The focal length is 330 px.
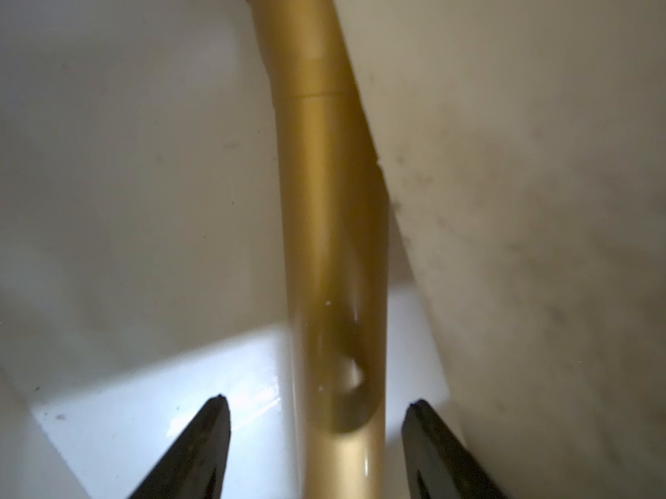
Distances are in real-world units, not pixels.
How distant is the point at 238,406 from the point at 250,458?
0.95 inches

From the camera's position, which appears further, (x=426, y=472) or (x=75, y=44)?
(x=75, y=44)

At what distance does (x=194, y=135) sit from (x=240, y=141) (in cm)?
1.7

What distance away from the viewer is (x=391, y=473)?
16.6 centimetres

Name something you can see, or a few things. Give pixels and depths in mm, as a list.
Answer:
- pulled-out white drawer (69,176): 103 mm
- slim gold cylindrical microphone (331,254): 88 mm

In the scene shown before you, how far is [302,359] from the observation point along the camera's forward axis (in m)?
0.100

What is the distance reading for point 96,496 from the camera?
0.123 meters

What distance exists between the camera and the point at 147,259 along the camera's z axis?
116 millimetres

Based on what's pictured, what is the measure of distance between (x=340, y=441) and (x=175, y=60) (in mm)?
130

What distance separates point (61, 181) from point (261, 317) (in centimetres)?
8.4

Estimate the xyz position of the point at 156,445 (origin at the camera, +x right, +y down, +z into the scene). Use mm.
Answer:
(-70, 72, 128)

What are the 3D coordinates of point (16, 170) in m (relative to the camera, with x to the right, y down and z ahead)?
(-0.103, -0.024, 0.098)

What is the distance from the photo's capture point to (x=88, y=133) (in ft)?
0.338

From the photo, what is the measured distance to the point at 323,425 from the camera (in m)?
0.102

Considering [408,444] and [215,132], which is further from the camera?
[215,132]

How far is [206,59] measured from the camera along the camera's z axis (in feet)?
0.368

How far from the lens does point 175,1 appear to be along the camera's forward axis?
106mm
